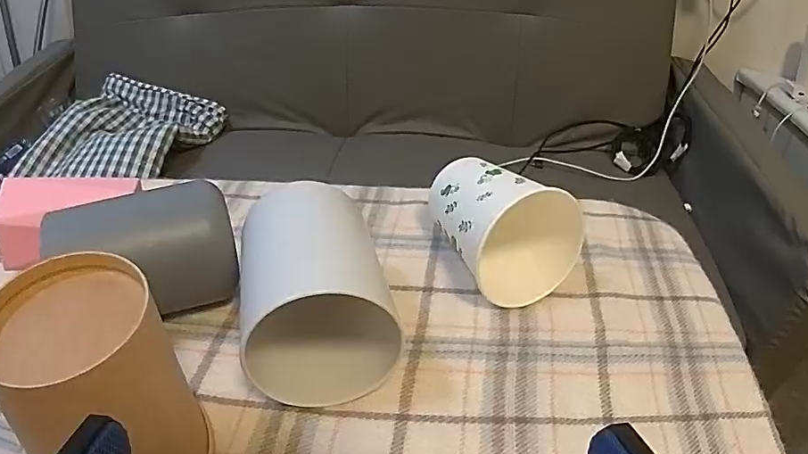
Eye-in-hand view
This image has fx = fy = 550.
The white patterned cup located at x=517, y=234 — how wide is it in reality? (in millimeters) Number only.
65

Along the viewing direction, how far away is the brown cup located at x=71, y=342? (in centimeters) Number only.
17.5

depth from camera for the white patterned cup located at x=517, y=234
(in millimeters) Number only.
305

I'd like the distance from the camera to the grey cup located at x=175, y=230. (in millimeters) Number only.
269

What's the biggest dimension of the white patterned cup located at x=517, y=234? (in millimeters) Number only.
92

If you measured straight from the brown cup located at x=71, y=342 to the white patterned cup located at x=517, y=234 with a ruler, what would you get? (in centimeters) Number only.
23.6

